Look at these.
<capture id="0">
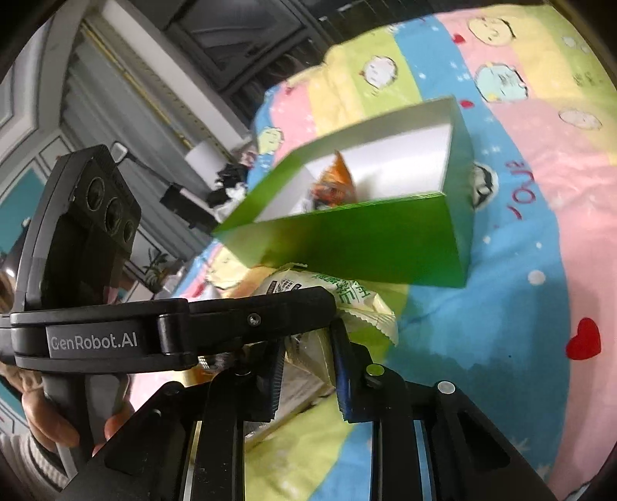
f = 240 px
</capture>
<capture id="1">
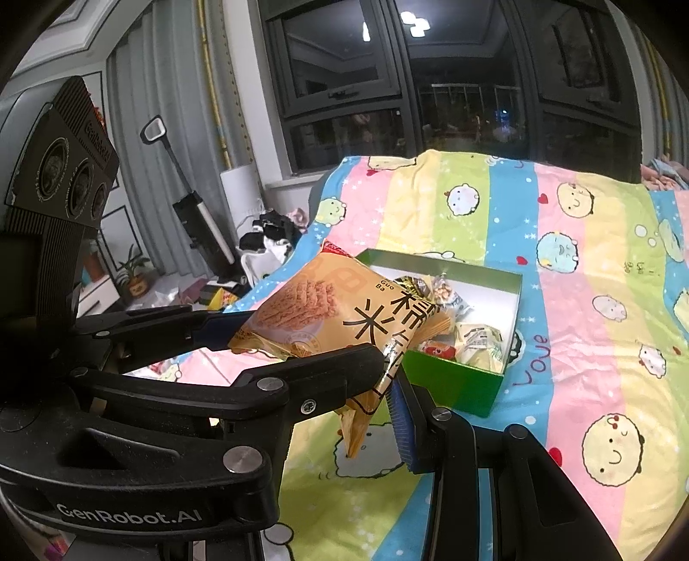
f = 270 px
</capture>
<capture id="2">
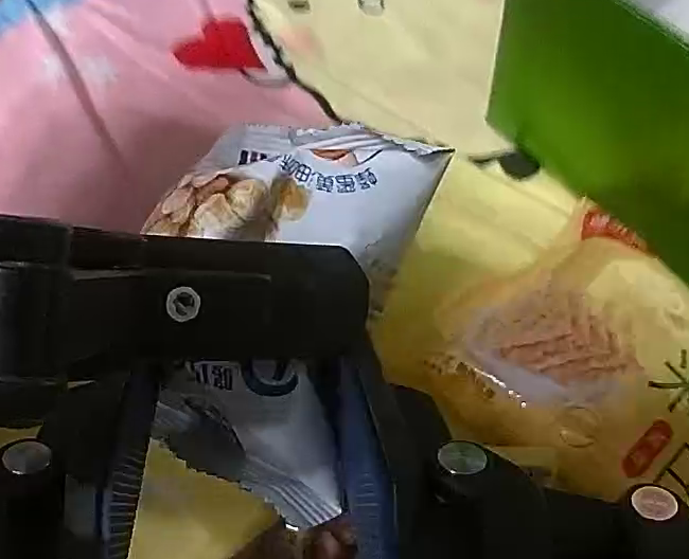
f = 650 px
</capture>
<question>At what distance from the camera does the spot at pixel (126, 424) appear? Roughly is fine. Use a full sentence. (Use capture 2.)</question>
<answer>The spot at pixel (126, 424) is at a depth of 84 mm.</answer>
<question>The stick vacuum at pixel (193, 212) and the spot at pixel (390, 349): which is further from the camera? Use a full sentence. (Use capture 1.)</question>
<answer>Measured from the camera, the farther of the stick vacuum at pixel (193, 212) and the spot at pixel (390, 349) is the stick vacuum at pixel (193, 212).</answer>
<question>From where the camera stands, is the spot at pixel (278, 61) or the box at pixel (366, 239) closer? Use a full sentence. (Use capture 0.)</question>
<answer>For the spot at pixel (278, 61) versus the box at pixel (366, 239), closer to the camera is the box at pixel (366, 239).</answer>
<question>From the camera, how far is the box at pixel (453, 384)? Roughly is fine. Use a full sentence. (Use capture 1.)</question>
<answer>The box at pixel (453, 384) sits 232 mm from the camera.</answer>
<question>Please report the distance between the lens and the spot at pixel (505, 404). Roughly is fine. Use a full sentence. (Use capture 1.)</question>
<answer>Measured from the camera, the spot at pixel (505, 404) is 234 mm away.</answer>
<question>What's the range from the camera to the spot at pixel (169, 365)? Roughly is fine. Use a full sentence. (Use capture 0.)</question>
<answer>The distance from the camera to the spot at pixel (169, 365) is 47 mm.</answer>
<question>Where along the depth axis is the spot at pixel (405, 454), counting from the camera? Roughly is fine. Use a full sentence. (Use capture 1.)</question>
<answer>The spot at pixel (405, 454) sits 71 mm from the camera.</answer>
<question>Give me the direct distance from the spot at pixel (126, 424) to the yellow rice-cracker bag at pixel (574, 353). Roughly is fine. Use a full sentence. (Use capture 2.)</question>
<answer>Taking depth into account, the spot at pixel (126, 424) and the yellow rice-cracker bag at pixel (574, 353) are 101 mm apart.</answer>
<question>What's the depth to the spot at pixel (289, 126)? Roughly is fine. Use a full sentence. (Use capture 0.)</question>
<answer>The camera sees the spot at pixel (289, 126) at a depth of 511 mm.</answer>
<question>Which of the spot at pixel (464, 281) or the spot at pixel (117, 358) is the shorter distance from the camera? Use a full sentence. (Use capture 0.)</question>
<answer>Checking the spot at pixel (464, 281) against the spot at pixel (117, 358), the one with less depth is the spot at pixel (117, 358).</answer>
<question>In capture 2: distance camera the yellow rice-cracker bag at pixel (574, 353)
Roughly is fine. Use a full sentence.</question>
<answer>Along the camera's viewing axis, the yellow rice-cracker bag at pixel (574, 353) is 144 mm out.</answer>
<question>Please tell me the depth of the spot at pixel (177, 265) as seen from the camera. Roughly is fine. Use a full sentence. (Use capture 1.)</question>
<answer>The camera is separated from the spot at pixel (177, 265) by 1847 mm.</answer>
